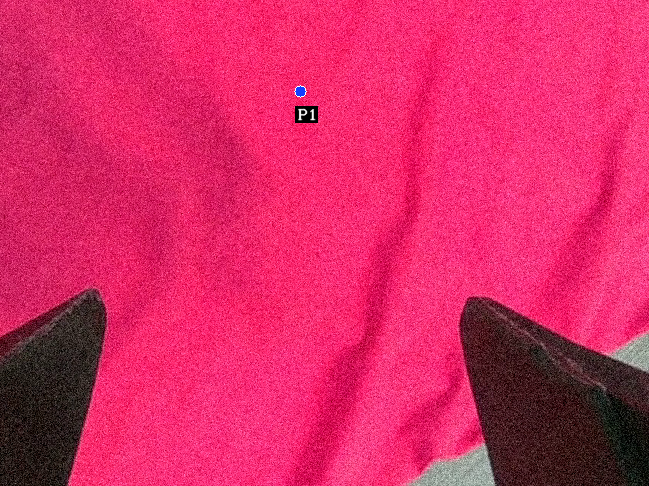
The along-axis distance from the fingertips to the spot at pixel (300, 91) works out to eleven centimetres.
